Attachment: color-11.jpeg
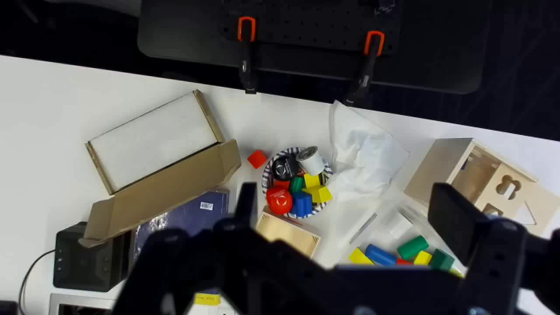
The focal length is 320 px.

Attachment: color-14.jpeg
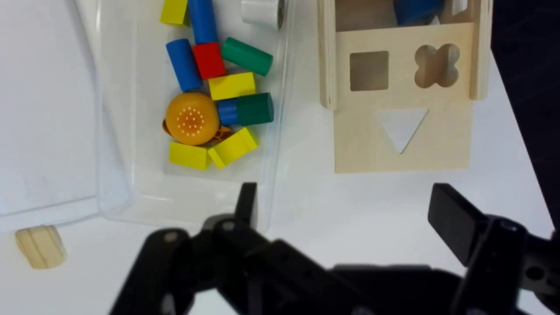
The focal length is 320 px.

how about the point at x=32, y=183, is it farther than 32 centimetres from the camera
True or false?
true
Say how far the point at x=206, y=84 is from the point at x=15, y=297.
Straight-line distance, the point at x=206, y=84 to the point at x=15, y=297: 46.7 centimetres.
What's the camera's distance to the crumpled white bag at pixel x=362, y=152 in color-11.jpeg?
The distance between the lens and the crumpled white bag at pixel x=362, y=152 in color-11.jpeg is 67.7 centimetres.
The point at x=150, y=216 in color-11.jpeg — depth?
The point at x=150, y=216 in color-11.jpeg appears at a camera distance of 54.3 centimetres.
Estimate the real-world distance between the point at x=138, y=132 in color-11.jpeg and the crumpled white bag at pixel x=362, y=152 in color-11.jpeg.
Going straight from the point at x=138, y=132 in color-11.jpeg to the crumpled white bag at pixel x=362, y=152 in color-11.jpeg covers 47.8 centimetres.
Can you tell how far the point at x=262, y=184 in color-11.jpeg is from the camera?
The point at x=262, y=184 in color-11.jpeg sits 67.8 centimetres from the camera.
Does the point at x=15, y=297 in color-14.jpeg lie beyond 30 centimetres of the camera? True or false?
true
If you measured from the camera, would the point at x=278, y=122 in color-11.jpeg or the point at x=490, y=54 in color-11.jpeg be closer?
Comparing the point at x=278, y=122 in color-11.jpeg with the point at x=490, y=54 in color-11.jpeg, the nearer to the camera is the point at x=278, y=122 in color-11.jpeg.
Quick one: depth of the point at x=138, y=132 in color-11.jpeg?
The camera sees the point at x=138, y=132 in color-11.jpeg at a depth of 68.4 centimetres.
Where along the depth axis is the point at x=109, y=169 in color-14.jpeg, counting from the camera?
The estimated depth of the point at x=109, y=169 in color-14.jpeg from the camera is 45.5 centimetres.
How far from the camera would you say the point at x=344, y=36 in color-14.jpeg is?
In camera coordinates, the point at x=344, y=36 in color-14.jpeg has a depth of 28.9 centimetres.
